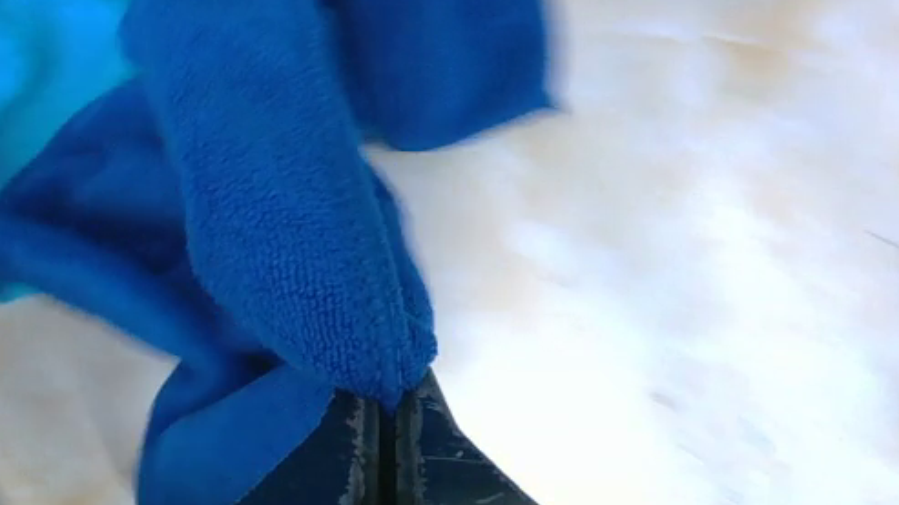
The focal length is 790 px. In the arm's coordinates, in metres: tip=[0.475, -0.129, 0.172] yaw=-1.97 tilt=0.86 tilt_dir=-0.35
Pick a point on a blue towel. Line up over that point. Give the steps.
Blue towel: pixel (144, 241)
Spot straight below the gripper: (418, 328)
Offset right in the image ≈ -0.096 m
Offset up in the image ≈ 0.033 m
Image right, in the arm's axes = (cos(yaw), sin(yaw)) = (cos(-1.97), sin(-1.97)) = (-0.389, -0.921)
Image up, in the arm's axes = (-sin(yaw), cos(yaw)) = (0.921, -0.389)
Move = offset right × image right + offset up × image up = -0.096 × (-0.389, -0.921) + 0.033 × (0.921, -0.389) = (0.068, 0.076) m
Target = tip + move = (0.475, -0.129) + (0.068, 0.076) = (0.543, -0.053) m
Distance to move = √(0.068² + 0.076²) = 0.102 m
Lined up before the move (within 0.02 m)? 0.102 ≥ 0.02, so no
